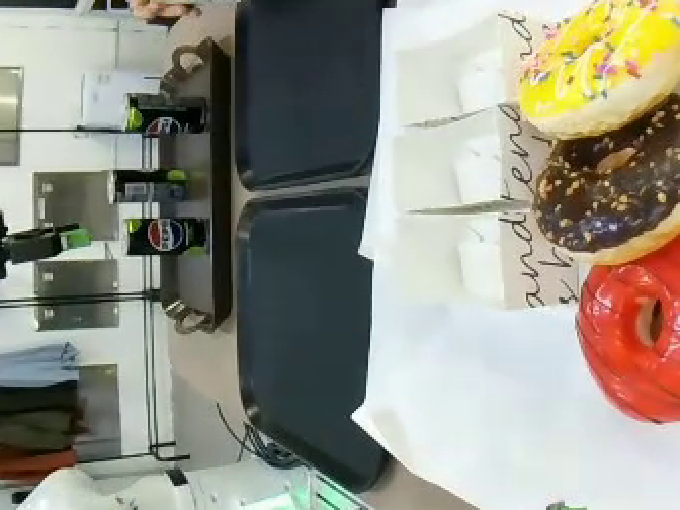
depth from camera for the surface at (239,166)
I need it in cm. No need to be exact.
The z-distance from the camera to the surface at (239,166) is 88 cm.

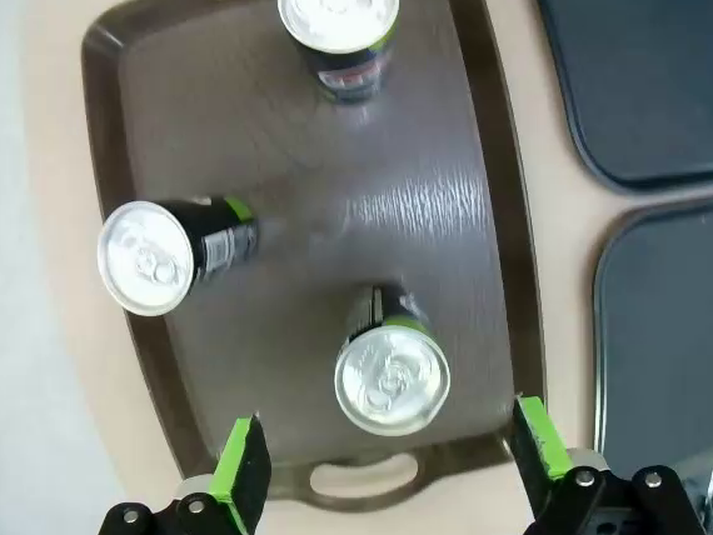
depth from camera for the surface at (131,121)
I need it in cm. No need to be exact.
The z-distance from the camera to the surface at (131,121) is 30 cm.

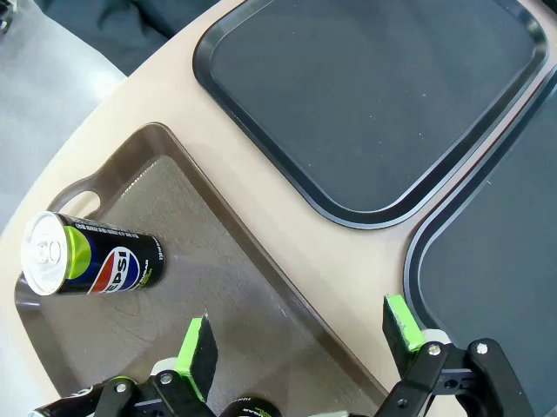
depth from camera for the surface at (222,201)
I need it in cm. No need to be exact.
The z-distance from the camera to the surface at (222,201) is 26 cm.

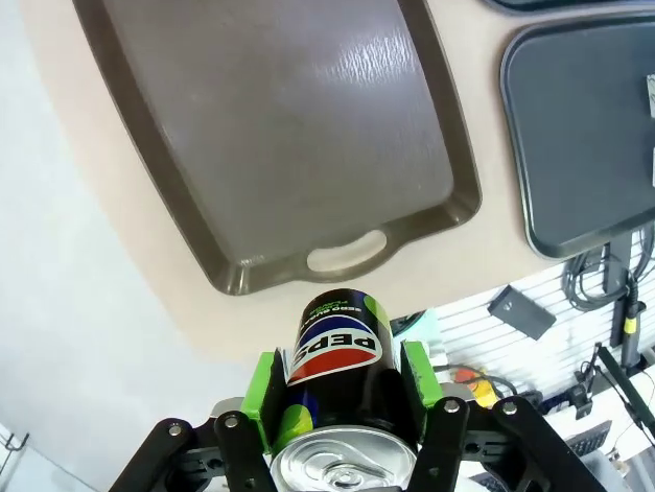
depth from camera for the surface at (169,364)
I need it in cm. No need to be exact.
The z-distance from the camera to the surface at (169,364) is 114 cm.

